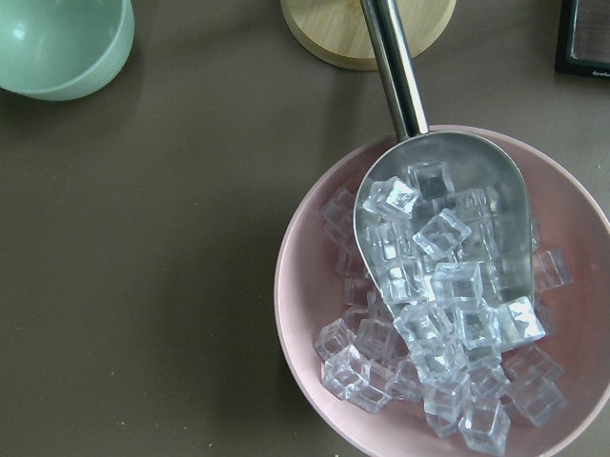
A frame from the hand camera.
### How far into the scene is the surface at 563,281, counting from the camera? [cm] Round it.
About 28 centimetres

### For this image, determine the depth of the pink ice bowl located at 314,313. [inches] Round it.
About 12 inches

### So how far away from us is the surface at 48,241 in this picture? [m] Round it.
About 0.38 metres

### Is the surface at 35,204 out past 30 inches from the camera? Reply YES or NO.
NO

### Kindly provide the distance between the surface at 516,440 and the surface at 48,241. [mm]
About 380 millimetres

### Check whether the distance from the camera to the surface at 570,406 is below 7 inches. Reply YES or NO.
NO

